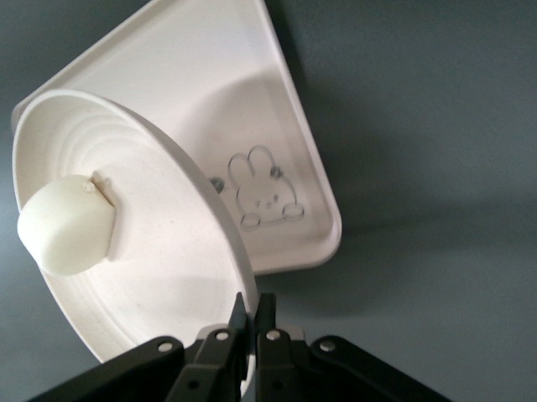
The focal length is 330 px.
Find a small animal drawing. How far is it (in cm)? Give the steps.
Location: (265, 198)
Endpoints: (255, 147), (274, 223)
Apparent size = √((274 - 255)² + (223 - 147)²) = 78 px
Actual size ≈ 6.2 cm
Distance from the camera = focal length · actual size / apparent size = 330 · 6.2 / 78 = 26.2 cm
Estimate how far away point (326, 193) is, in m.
0.234
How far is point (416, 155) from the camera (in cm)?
20.6
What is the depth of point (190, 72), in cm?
24.1
